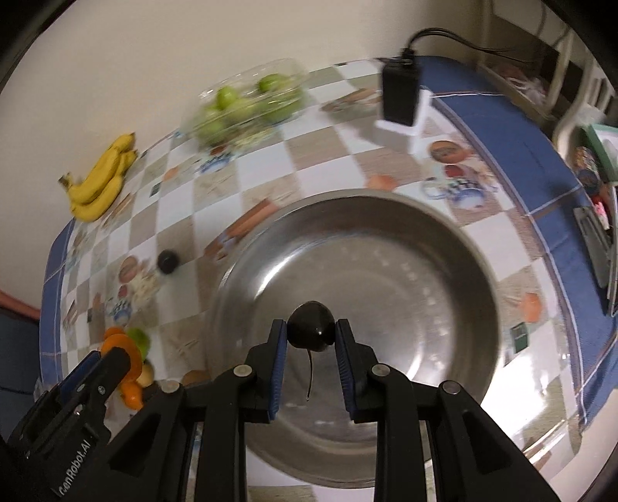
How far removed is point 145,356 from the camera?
20.7 centimetres

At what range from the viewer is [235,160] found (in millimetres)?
276

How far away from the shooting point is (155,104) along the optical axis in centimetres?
30.0

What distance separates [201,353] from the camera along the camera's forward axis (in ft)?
0.67

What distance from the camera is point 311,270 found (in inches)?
8.07

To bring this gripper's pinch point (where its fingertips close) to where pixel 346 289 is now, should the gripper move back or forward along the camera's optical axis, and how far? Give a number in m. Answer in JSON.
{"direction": "forward", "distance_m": 0.065}

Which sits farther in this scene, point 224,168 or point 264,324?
point 224,168

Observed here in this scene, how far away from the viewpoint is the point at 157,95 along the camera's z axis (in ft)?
0.94

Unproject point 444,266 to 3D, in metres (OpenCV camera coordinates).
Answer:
(0.113, 0.001, 0.174)

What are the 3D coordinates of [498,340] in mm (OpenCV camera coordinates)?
(137, 54, 124)

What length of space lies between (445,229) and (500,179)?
0.14 meters

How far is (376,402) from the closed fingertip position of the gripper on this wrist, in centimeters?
6.8

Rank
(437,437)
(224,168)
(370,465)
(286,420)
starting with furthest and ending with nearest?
(224,168) → (286,420) → (370,465) → (437,437)

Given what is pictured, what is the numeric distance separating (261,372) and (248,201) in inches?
8.12

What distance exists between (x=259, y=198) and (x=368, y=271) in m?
0.14

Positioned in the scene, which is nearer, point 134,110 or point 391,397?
point 391,397

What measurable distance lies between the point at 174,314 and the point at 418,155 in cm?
32.1

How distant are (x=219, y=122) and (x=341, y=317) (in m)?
0.28

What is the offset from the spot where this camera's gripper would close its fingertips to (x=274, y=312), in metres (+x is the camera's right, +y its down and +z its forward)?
(-0.030, 0.003, 0.070)

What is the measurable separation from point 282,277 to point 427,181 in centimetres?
17.4

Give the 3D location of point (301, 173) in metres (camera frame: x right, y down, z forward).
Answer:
(-0.007, -0.101, 0.245)

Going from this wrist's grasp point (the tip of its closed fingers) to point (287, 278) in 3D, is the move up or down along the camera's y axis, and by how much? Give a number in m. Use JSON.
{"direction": "up", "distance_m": 0.025}

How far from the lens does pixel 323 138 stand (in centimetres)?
25.8

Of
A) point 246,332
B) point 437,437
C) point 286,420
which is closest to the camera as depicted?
point 437,437

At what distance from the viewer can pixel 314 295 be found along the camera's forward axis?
0.649ft

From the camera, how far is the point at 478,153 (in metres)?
0.21
